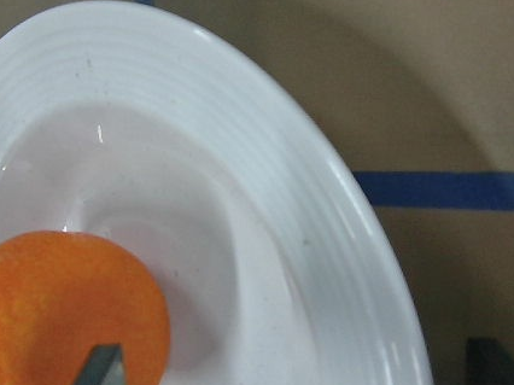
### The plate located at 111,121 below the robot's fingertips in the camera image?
no

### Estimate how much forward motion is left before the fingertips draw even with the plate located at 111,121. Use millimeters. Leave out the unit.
30

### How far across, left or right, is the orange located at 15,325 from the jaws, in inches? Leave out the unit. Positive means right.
-3.1

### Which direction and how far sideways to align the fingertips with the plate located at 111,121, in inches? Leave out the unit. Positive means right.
-2.2

